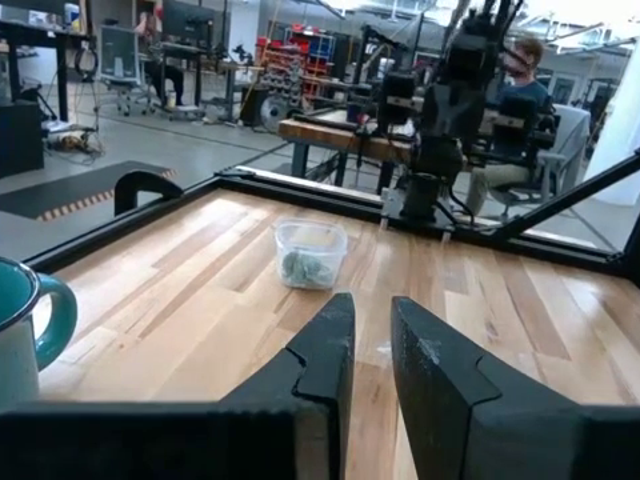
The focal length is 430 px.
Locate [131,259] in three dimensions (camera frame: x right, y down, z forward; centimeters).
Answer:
(-21.8, 2.2, 50.7)

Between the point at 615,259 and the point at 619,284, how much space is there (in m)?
0.054

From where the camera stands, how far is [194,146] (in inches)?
167.52

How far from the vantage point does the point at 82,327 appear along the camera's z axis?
38.2cm

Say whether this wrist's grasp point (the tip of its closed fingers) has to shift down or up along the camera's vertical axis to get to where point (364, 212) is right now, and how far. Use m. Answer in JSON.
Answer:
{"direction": "up", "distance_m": 0.068}

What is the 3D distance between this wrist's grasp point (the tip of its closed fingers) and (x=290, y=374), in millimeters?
46

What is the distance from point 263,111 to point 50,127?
2079 millimetres

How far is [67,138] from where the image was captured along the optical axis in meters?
3.616

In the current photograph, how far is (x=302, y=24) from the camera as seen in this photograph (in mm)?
4607

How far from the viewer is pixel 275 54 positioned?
4647 mm

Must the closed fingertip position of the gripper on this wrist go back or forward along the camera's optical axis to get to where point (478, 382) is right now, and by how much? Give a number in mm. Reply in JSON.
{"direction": "back", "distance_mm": 46}

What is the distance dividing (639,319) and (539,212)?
8.91 inches

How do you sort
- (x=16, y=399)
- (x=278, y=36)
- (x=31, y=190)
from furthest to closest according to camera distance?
(x=278, y=36)
(x=31, y=190)
(x=16, y=399)

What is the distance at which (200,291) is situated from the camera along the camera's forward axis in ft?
1.524

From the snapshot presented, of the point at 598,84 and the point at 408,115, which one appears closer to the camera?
the point at 408,115

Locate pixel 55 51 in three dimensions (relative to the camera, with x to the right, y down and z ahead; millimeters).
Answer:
(-2196, -1568, 3663)

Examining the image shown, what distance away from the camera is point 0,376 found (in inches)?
9.19

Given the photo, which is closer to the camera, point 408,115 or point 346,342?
point 346,342

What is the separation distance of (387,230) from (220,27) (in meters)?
4.790

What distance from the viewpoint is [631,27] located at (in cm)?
377.1

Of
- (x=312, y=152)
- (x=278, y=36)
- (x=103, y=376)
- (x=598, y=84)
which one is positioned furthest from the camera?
(x=278, y=36)

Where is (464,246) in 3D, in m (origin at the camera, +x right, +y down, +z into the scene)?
(0.243, 0.010, 0.713)

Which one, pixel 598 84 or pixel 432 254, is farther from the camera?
pixel 598 84

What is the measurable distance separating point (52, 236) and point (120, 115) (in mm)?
3206

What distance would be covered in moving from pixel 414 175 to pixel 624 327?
0.377 metres

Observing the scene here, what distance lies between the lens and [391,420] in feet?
1.077

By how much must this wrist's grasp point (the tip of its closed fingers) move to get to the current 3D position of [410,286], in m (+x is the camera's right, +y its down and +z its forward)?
(0.101, 0.039, 0.443)
